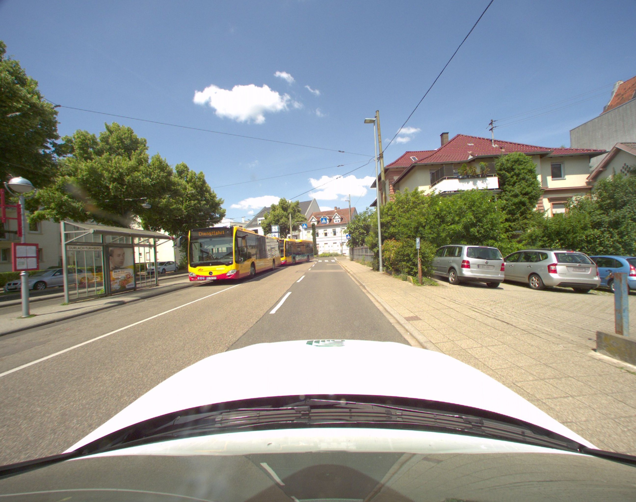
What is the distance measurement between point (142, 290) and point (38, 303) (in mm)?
3287

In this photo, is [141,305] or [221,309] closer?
[221,309]

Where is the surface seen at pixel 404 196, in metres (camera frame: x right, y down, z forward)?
(4.73, -3.01, 13.69)

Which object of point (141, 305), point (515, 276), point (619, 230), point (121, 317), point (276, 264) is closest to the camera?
point (121, 317)

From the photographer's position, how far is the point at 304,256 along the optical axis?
3150 centimetres

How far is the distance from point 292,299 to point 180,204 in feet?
97.5

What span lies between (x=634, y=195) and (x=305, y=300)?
20.3 m

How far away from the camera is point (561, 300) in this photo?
685 centimetres

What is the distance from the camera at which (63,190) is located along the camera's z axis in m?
19.4

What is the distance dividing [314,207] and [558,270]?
67176mm

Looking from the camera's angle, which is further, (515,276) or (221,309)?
(515,276)

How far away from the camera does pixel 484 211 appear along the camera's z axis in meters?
12.7

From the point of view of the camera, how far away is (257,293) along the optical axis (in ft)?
29.3

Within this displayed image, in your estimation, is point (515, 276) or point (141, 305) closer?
point (141, 305)

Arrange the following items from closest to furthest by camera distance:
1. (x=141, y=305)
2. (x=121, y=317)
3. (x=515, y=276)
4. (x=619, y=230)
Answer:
(x=121, y=317), (x=141, y=305), (x=515, y=276), (x=619, y=230)

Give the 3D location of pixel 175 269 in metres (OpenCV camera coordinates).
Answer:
(-16.21, 2.22, 26.19)

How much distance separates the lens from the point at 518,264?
10.5 metres

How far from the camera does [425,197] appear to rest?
14237mm

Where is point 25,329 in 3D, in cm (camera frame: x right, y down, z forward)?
(-691, 184, 553)

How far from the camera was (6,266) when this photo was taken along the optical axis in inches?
879

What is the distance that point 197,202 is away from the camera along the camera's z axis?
30181 millimetres

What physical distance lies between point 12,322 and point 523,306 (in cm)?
1249

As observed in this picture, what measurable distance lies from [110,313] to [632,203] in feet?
81.0
